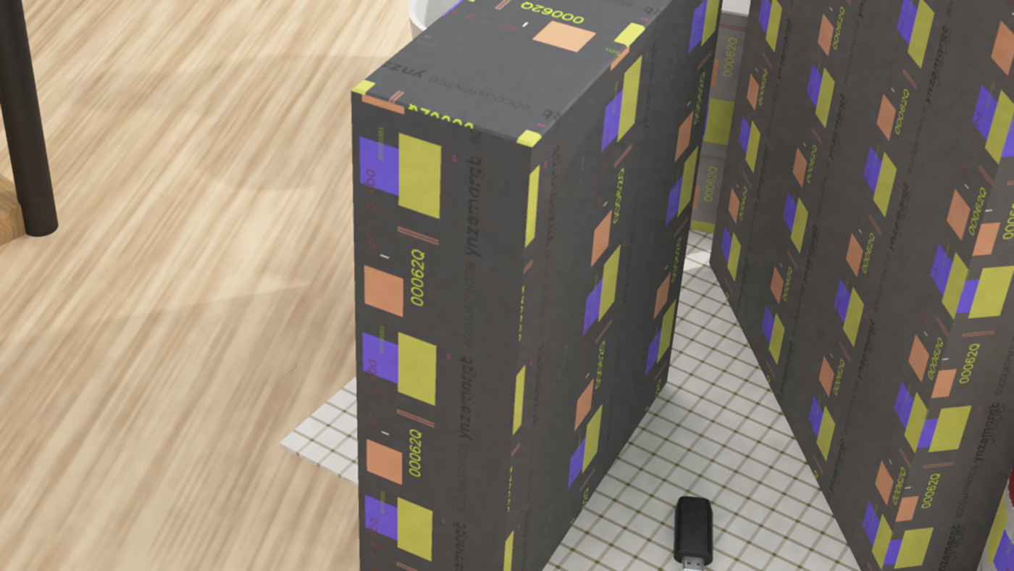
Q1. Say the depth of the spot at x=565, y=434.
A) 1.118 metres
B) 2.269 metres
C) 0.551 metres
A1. C

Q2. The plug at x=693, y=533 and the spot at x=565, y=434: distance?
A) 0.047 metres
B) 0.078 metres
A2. B

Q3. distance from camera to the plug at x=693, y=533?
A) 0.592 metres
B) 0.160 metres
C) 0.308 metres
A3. A

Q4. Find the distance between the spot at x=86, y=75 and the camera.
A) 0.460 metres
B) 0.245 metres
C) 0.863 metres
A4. C

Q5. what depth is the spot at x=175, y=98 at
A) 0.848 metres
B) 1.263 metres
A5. A

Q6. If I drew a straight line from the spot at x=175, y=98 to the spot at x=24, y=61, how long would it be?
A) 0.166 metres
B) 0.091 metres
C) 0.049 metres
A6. A

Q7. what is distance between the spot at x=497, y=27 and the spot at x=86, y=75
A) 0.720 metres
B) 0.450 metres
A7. B

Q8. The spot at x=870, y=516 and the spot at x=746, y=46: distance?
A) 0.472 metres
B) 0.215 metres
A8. B

